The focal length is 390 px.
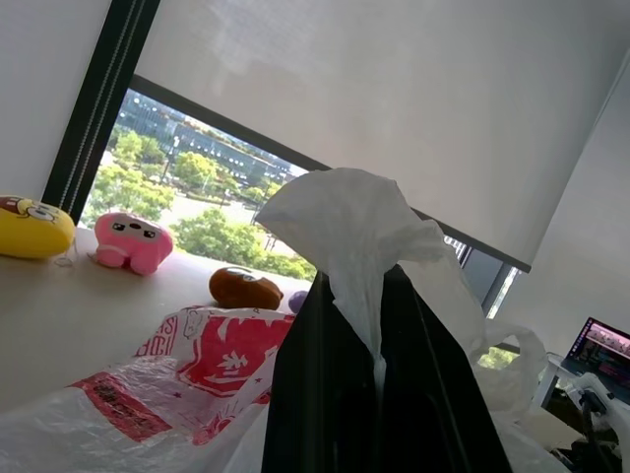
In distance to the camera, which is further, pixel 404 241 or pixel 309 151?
pixel 309 151

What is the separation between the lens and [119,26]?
2.049 feet

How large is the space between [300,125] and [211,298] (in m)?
0.521

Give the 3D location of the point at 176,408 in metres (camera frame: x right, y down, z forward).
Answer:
(-0.062, 0.075, 0.170)

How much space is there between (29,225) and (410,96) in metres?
0.880

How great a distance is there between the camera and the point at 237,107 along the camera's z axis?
0.852 meters

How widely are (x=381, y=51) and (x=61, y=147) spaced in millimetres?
721

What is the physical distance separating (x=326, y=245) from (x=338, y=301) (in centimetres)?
1.6

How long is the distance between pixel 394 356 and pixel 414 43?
106.4cm

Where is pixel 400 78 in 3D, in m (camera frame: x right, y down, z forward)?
(0.206, -0.400, 0.981)

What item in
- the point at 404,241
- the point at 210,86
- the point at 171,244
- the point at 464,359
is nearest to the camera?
the point at 464,359

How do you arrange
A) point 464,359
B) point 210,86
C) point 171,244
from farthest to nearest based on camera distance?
point 210,86 > point 171,244 > point 464,359

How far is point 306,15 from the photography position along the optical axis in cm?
85.7

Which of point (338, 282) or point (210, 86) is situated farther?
point (210, 86)

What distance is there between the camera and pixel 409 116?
3.340 feet

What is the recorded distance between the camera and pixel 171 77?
0.783 metres

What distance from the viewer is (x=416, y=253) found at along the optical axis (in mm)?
100

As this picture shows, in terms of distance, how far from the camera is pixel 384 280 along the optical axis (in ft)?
0.257

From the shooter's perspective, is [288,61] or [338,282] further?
[288,61]

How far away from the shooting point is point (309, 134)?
3.053 ft

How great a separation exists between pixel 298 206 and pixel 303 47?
887 millimetres

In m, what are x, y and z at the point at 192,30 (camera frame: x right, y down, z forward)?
(-0.246, -0.406, 0.759)

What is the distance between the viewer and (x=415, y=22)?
0.958 m
